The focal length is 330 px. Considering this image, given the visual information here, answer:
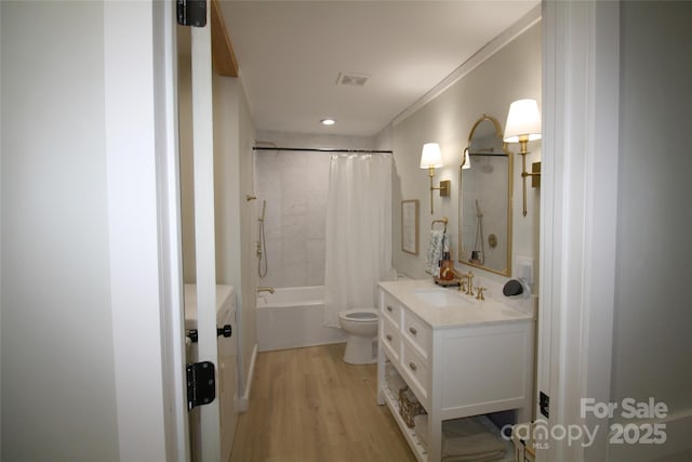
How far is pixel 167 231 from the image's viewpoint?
2.03 feet

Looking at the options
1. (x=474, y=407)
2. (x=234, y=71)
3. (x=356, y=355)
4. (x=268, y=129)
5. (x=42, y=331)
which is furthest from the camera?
(x=268, y=129)

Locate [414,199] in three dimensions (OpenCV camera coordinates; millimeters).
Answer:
(641, -293, 3121)

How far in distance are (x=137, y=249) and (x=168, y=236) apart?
6 cm

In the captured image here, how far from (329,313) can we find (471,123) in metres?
2.24

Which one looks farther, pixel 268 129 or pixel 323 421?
pixel 268 129

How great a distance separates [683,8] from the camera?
0.83 m

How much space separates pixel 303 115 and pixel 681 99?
301 cm

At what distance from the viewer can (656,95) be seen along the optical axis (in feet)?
2.66

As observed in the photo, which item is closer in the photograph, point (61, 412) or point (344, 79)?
point (61, 412)

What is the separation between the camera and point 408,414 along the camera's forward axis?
205 centimetres

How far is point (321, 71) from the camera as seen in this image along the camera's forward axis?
7.75 ft

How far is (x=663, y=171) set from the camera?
2.69 feet

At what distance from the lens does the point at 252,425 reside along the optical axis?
225cm

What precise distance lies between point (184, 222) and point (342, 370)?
6.32 feet

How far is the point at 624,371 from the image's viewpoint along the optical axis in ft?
2.69

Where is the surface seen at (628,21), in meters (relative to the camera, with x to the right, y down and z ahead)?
(0.66, -0.49, 0.78)

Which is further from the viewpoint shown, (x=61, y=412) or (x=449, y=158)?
(x=449, y=158)

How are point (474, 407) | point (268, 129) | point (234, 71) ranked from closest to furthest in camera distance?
point (474, 407)
point (234, 71)
point (268, 129)

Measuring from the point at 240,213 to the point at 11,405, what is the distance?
183 centimetres

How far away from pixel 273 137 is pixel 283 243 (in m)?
1.32

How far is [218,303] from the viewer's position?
64.6 inches

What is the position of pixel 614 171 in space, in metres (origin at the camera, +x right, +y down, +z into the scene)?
(0.61, -0.13, 0.75)
